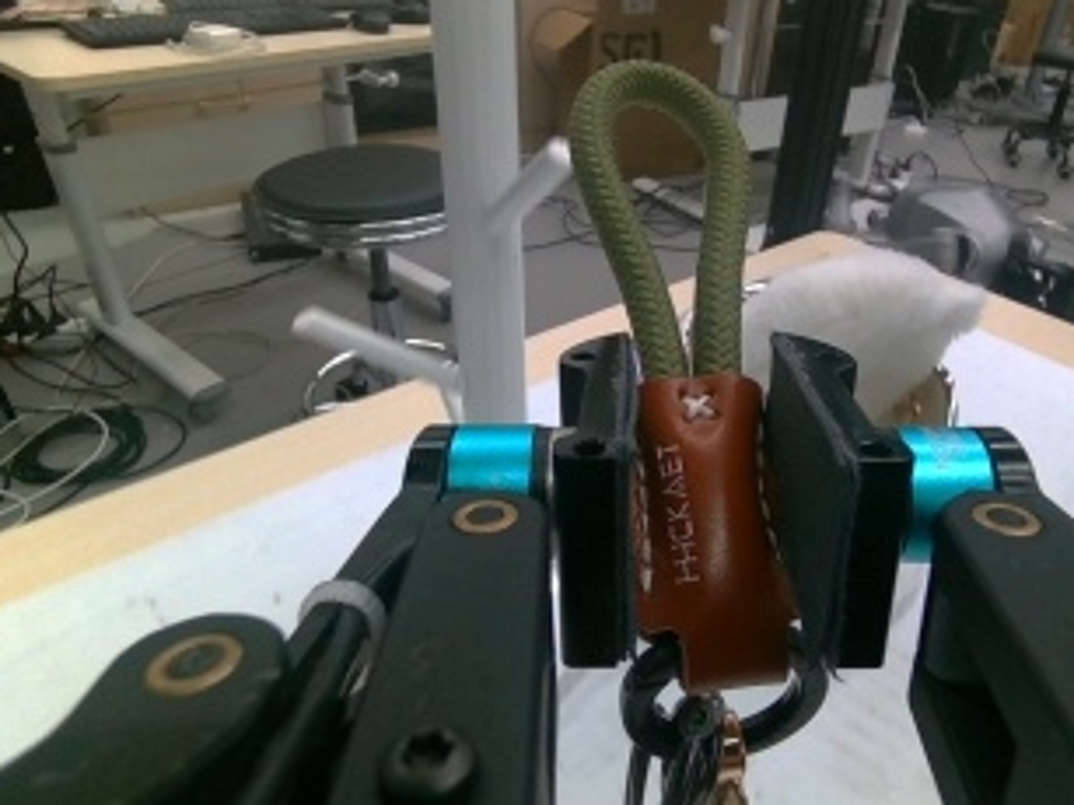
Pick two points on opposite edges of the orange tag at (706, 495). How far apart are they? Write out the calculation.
Actual span ~ 3.9 cm
Edge pixels: (698, 380), (720, 687)
Span in the image = sqrt((720 - 698)**2 + (687 - 380)**2) = 308 px
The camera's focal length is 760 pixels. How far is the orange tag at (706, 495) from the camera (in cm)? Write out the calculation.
Depth = focal length * actual span / span in the image = 760 * 3.9 / 308 = 9.6 cm
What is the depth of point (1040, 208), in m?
2.78
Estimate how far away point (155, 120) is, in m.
1.50
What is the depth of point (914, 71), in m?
3.57
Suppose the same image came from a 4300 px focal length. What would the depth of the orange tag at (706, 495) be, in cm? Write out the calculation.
Depth = focal length * actual span / span in the image = 4300 * 3.9 / 308 = 54.4 cm
